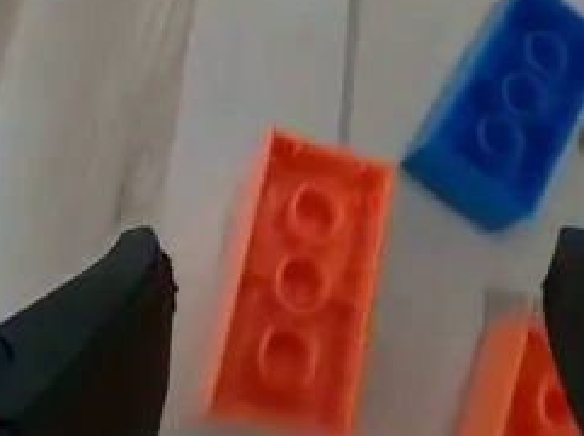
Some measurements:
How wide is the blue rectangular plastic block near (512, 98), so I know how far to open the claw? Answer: 1.4 inches
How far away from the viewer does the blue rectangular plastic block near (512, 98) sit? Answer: 8.3 inches
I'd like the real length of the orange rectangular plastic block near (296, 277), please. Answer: 2.5 inches
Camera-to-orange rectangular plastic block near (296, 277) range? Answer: 6.9 inches
